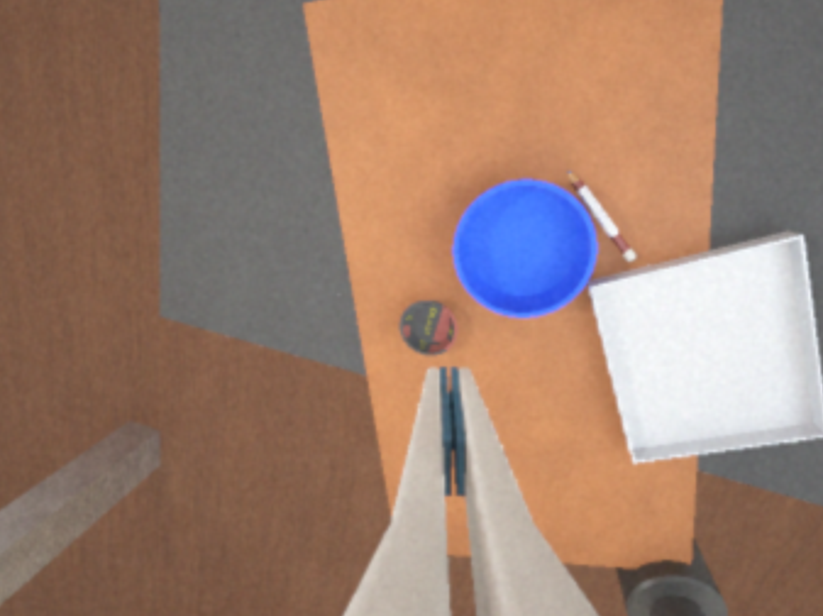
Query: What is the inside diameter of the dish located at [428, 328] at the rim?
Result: 4.8 cm
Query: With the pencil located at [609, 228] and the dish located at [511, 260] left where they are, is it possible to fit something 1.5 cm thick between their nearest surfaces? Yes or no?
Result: no
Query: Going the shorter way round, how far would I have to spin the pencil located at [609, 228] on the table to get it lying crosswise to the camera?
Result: 50°
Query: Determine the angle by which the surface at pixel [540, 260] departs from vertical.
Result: 90°
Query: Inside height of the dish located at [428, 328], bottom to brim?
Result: 1.0 cm
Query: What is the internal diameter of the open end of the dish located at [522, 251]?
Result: 10.0 cm
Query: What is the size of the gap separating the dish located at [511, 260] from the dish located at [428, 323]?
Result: 3.1 cm
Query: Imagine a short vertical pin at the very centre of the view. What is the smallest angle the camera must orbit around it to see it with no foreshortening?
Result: 67°
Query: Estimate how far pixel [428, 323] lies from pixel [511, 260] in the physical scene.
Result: 9.6 cm
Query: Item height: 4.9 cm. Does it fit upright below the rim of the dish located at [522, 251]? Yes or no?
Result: no
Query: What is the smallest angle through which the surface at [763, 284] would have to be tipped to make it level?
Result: 0°
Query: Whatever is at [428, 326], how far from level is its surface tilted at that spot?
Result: 1°
